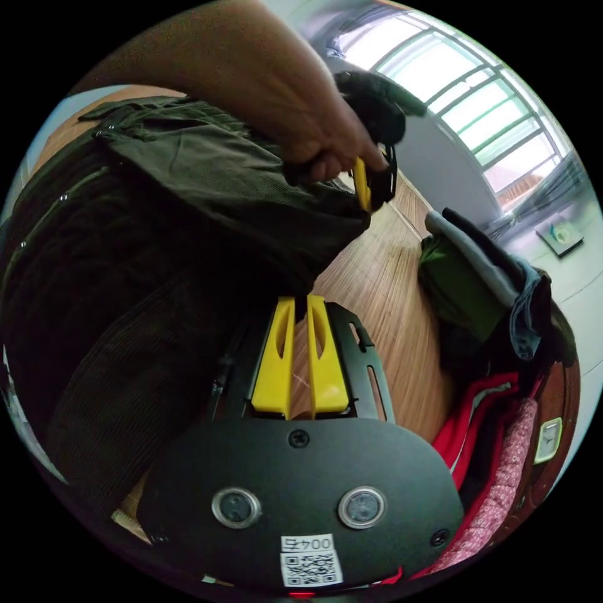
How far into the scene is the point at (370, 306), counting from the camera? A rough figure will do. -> 24 cm
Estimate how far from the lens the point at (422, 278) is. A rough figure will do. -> 34 cm
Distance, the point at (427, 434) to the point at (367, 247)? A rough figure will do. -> 38 cm
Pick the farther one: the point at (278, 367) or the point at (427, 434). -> the point at (427, 434)
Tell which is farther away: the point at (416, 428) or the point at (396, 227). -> the point at (396, 227)
